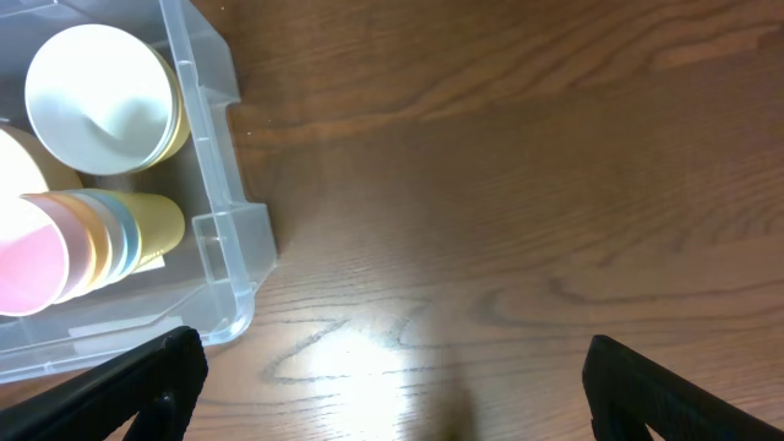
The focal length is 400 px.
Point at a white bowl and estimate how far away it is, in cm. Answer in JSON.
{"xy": [99, 99], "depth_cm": 34.2}
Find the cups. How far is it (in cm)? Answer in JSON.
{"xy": [85, 245], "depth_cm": 25.5}
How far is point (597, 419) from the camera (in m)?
0.089
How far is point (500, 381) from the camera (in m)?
0.415
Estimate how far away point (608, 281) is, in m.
0.400
